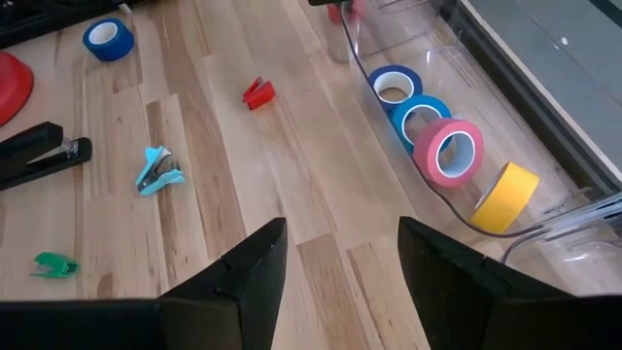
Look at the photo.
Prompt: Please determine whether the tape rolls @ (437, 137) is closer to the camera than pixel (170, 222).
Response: Yep.

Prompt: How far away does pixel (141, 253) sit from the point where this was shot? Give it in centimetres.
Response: 33.2 cm.

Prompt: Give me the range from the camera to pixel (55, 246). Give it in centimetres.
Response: Roughly 34.8 cm.

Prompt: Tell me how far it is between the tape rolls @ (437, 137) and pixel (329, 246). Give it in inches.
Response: ~5.6 in

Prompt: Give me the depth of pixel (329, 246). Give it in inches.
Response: Its depth is about 12.2 in.

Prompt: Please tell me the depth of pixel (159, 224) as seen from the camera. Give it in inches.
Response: Somewhere near 13.5 in.

